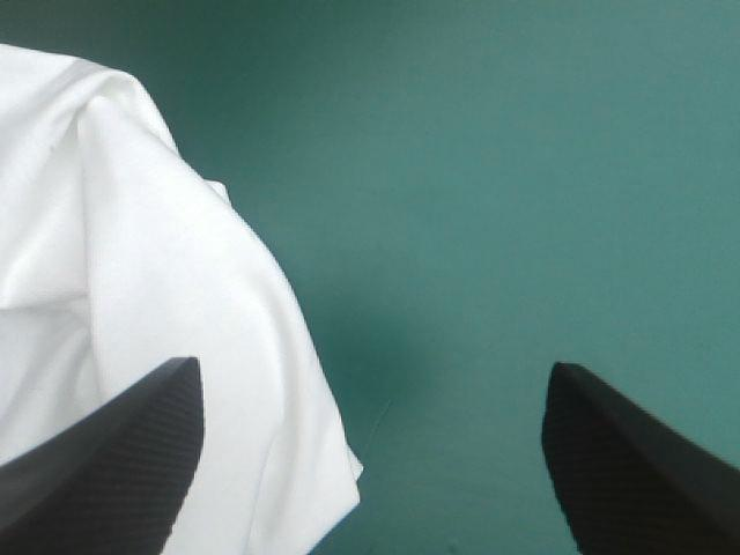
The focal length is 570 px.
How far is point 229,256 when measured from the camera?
0.237 metres

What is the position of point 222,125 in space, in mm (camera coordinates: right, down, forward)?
(-68, -59, 268)

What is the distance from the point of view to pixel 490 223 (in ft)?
0.890

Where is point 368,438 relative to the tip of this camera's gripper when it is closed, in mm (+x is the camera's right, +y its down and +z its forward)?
(-2, 53, 137)

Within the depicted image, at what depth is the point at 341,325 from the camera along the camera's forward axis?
0.863ft

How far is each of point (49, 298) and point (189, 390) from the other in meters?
0.163

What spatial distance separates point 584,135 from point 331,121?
0.401 ft

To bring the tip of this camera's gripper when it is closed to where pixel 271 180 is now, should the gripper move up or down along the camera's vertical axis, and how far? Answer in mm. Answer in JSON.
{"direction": "up", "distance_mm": 65}

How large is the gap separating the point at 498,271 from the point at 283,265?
0.101 metres

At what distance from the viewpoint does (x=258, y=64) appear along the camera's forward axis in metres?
0.271

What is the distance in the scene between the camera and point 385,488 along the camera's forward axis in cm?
25.8

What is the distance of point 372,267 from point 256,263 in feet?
0.186

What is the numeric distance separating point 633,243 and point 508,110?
87 mm

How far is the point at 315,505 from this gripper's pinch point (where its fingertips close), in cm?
14.2

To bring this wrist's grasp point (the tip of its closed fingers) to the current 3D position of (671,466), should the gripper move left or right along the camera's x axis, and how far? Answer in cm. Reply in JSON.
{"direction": "right", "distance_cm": 4.1}

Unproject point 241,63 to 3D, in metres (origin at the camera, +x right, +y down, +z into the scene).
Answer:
(-0.060, -0.089, 0.271)

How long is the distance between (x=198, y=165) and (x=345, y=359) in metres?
0.112

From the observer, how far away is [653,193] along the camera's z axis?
0.277 meters

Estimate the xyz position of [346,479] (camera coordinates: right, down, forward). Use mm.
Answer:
(-10, 97, 244)

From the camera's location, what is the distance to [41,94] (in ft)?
0.825

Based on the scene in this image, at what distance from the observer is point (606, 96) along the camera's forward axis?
0.280 metres

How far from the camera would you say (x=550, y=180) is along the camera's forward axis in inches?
10.81
